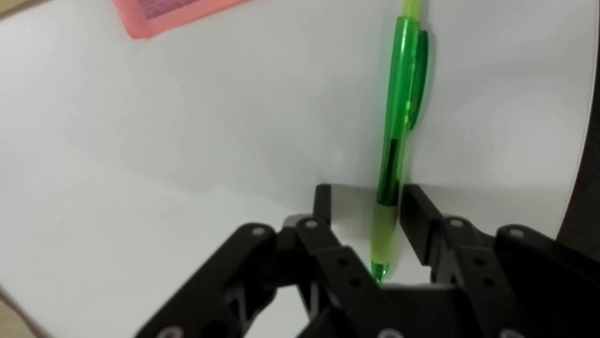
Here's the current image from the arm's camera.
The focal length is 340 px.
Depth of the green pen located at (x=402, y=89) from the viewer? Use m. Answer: 0.143 m
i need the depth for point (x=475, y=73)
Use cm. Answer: 14.9 cm
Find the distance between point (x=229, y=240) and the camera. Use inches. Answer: 4.5 in
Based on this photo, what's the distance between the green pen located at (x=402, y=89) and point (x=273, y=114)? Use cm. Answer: 5.6 cm
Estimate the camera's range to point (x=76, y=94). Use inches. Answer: 5.8 in
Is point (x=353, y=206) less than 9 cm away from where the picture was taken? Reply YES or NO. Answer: NO
